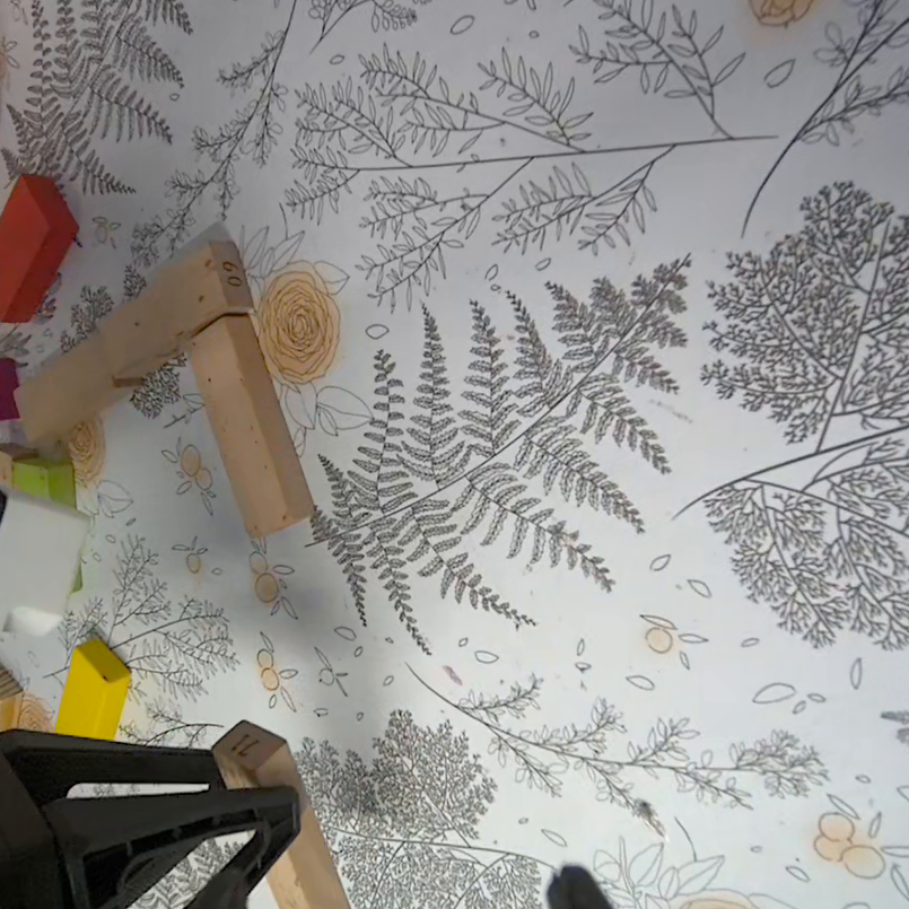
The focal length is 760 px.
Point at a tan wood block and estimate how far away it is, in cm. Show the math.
Pixel: (261, 463)
Edge pixels: (214, 322), (283, 528)
Apparent size = sqrt((283 - 214)**2 + (528 - 322)**2) = 217 px
Physical size ~ 7.7 cm
Depth = focal length * physical size / apparent size = 760 * 7.7 / 217 = 27.0 cm
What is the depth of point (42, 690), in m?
0.420
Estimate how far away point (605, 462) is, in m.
0.225
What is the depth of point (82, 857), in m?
0.183
